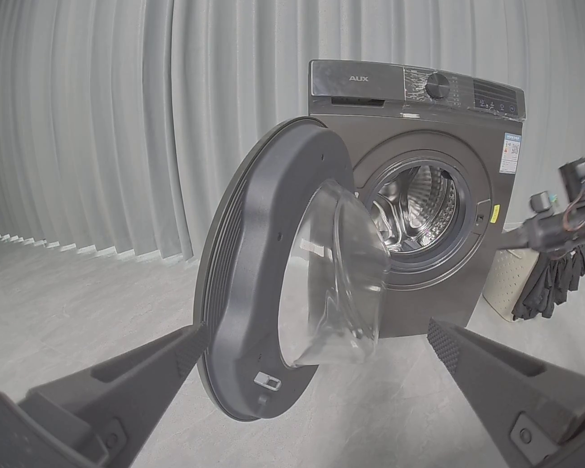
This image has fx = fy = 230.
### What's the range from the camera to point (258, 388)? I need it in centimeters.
Estimated at 22.0 centimeters.

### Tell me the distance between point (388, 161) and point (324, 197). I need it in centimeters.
About 31.4 centimeters apart.

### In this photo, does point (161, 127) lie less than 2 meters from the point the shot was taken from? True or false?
true

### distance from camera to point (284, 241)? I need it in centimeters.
Roughly 22.3 centimeters.

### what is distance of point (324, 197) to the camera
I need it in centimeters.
The depth is 28.8 centimeters.

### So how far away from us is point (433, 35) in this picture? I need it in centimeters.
69.5 centimeters.

